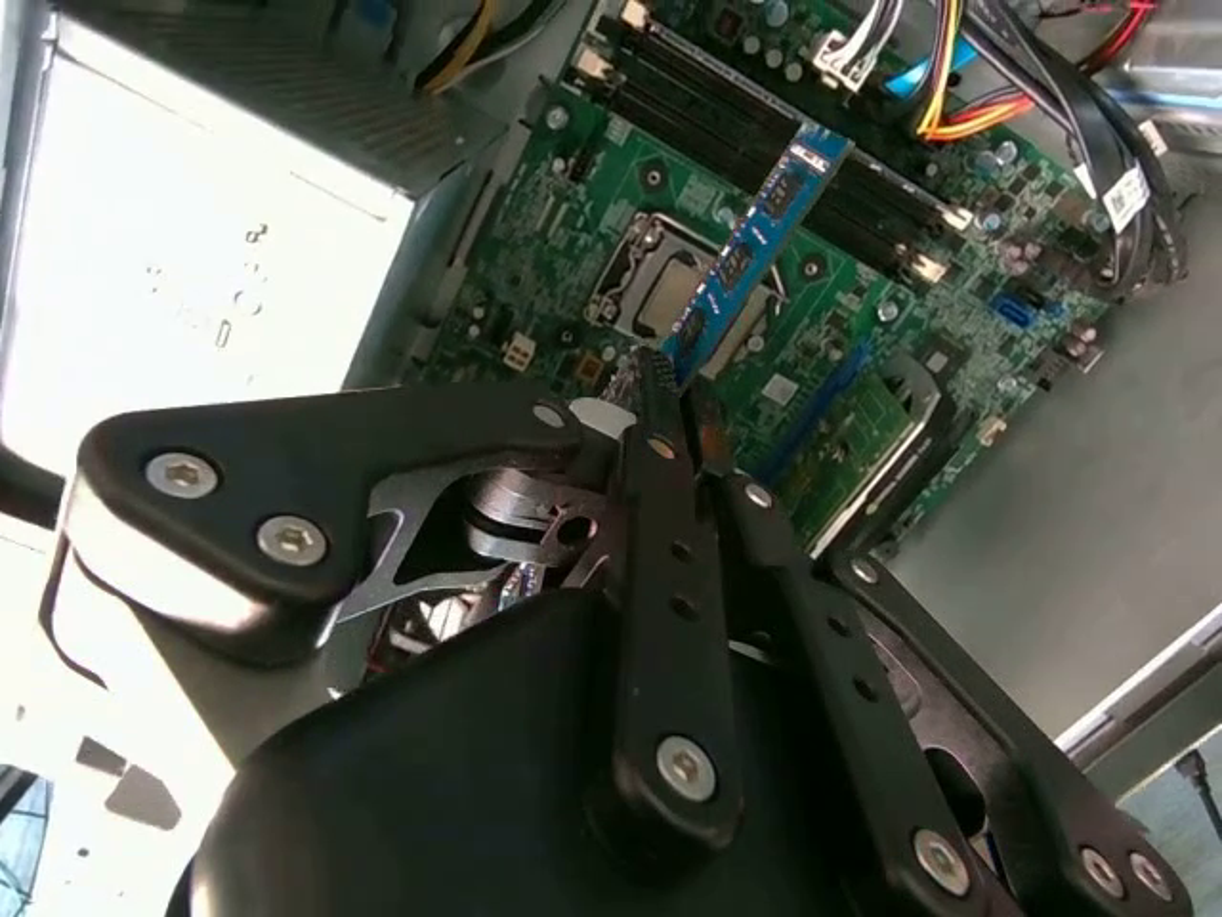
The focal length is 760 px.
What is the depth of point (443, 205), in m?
0.22
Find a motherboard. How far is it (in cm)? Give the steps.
Pixel: (927, 300)
Edge pixels: (526, 147), (1039, 389)
Span in the image = √((1039 - 526)² + (389 - 147)²) = 567 px
Real span ≈ 24.5 cm
Distance = focal length · real span / span in the image = 760 · 24.5 / 567 = 32.8 cm
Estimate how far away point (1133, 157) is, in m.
0.23
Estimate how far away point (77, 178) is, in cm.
16.4
